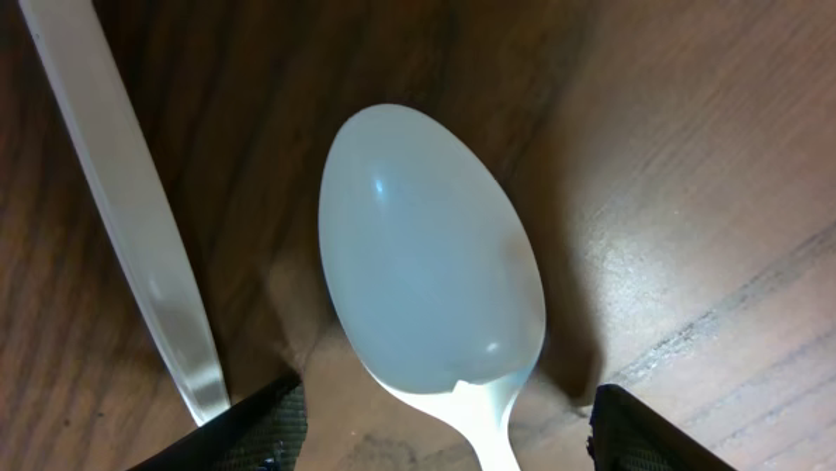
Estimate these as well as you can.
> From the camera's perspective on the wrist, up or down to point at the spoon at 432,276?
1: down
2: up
2
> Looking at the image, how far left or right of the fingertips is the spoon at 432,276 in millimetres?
2 mm left.
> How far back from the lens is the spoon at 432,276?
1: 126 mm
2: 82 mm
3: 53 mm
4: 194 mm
2
